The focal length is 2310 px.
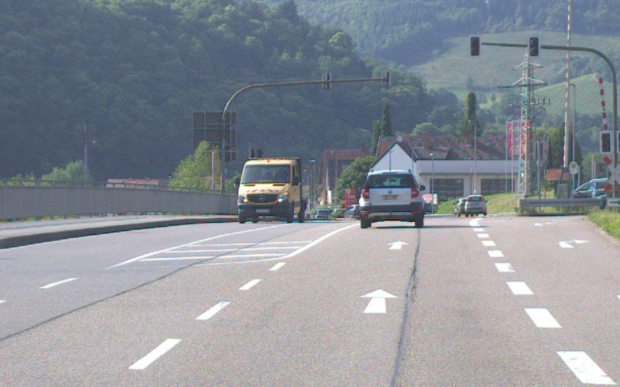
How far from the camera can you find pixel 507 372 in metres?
16.9

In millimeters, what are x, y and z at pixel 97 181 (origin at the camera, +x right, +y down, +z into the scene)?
(-6895, -393, 75133)

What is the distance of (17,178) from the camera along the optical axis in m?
62.1

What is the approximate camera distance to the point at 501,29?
78961mm

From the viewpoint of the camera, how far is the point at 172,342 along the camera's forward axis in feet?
62.4

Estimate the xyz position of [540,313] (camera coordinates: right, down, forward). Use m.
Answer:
(2.32, 1.20, 23.19)

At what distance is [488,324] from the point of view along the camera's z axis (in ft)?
71.3

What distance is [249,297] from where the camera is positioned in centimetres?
2505

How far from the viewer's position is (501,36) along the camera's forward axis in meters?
79.0

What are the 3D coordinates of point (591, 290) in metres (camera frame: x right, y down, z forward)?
(3.31, 1.14, 27.08)

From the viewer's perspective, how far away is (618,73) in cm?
7934

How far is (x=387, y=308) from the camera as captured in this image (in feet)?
78.1
